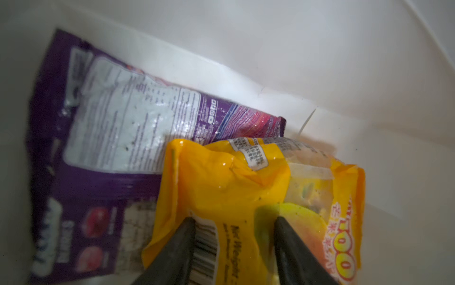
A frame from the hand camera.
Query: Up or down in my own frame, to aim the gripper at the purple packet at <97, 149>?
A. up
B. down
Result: A
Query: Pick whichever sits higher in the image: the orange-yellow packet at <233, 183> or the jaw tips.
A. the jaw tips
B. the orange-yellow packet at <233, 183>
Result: B
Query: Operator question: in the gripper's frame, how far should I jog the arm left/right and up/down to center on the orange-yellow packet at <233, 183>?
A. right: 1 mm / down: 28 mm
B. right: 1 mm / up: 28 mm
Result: B
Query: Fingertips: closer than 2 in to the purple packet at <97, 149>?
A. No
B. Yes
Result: A
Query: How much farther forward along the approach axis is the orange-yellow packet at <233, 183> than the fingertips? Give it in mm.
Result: 5 mm
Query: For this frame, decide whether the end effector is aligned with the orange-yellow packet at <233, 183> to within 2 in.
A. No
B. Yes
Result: B
